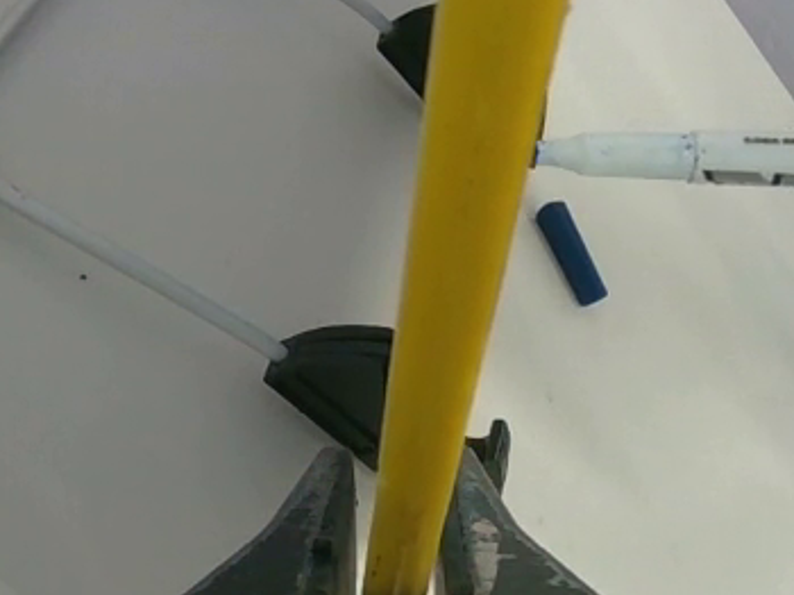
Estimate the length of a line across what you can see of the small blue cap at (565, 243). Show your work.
Actual size: about 4.3 cm
Edges: (545, 203), (595, 302)
Size in pixels = sqrt((595 - 545)^2 + (302 - 203)^2) = 111 px
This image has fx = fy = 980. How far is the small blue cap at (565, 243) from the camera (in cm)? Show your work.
Depth = focal length * actual size / size in pixels = 980 * 4.3 / 111 = 38.0 cm
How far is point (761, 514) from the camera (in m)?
0.411
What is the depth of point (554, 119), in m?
0.437
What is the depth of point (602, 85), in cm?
48.7
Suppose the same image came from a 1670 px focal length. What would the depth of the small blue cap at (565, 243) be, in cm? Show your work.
Depth = focal length * actual size / size in pixels = 1670 * 4.3 / 111 = 64.7 cm
